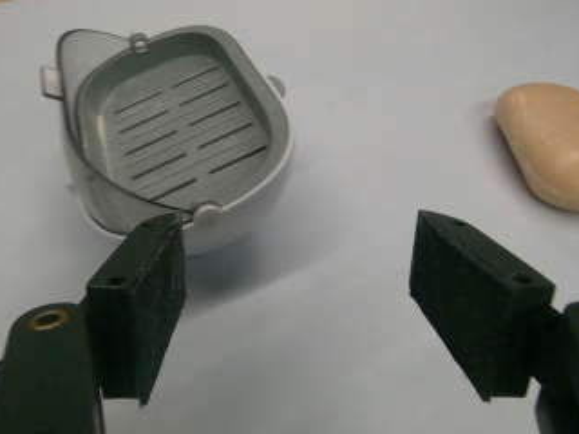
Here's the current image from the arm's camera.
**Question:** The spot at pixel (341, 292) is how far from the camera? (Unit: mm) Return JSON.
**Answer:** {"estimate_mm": 166}

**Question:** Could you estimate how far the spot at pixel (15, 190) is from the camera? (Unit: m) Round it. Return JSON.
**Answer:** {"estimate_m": 0.19}

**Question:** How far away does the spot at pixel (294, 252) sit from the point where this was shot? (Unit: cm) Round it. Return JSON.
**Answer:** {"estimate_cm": 18}

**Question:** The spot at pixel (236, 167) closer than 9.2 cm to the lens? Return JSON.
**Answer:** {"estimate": false}

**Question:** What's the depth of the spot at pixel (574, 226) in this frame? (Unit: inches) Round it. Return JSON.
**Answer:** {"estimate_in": 8}

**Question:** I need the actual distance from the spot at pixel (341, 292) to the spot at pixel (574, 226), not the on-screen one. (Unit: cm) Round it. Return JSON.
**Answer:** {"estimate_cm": 12}

